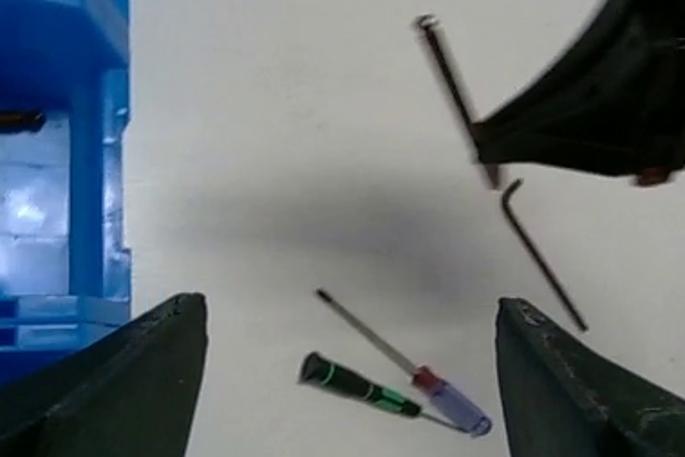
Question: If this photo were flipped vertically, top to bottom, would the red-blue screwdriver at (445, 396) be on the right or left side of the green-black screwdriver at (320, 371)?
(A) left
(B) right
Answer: B

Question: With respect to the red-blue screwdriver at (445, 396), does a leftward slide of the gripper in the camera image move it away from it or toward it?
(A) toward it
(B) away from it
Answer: B

